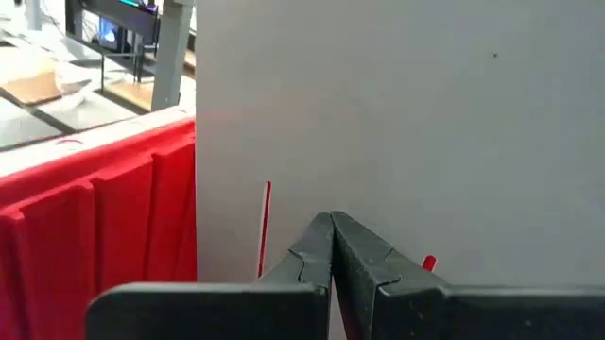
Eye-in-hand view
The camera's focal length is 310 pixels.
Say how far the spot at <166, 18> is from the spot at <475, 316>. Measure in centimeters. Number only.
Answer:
114.2
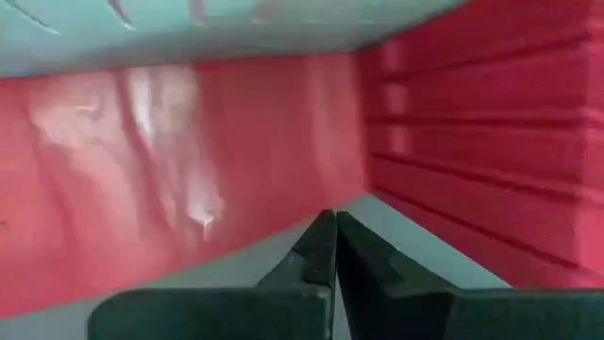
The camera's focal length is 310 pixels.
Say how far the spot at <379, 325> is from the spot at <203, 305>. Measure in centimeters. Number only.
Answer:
4.0
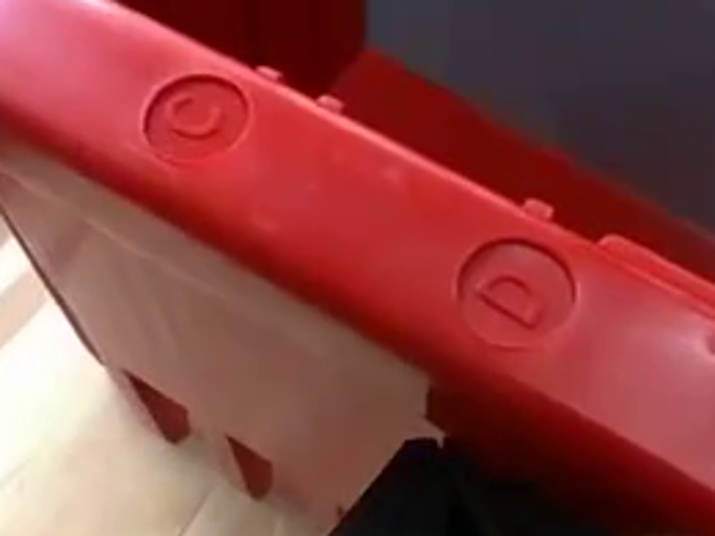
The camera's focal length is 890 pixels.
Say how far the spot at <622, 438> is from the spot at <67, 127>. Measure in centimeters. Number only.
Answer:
5.8
